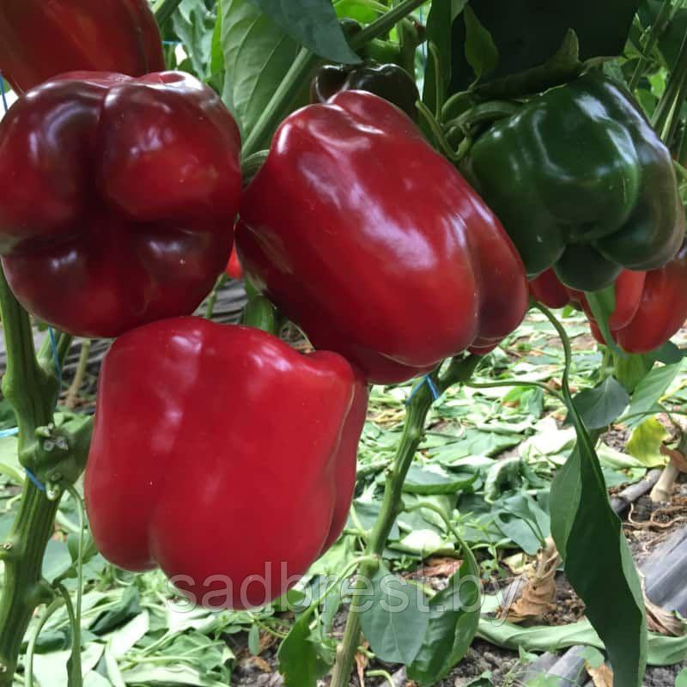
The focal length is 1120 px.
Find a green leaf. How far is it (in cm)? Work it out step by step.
Pixel: (393, 617)
Endpoints: (384, 565), (401, 662)
Span in pixels = sqrt((401 - 384)^2 + (662 - 565)^2) = 98 px
True span ≈ 4.9 cm
Depth = focal length * true span / span in pixels = 1120 * 4.9 / 98 = 56.0 cm
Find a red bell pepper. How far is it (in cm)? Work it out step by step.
Pixel: (378, 240)
Endpoints: (275, 140), (489, 349)
Span in pixels = sqrt((489 - 275)^2 + (349 - 140)^2) = 299 px
True span ≈ 10.3 cm
Depth = focal length * true span / span in pixels = 1120 * 10.3 / 299 = 38.6 cm
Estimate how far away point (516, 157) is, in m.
0.418
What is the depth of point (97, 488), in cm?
38.1
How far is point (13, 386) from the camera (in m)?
0.413
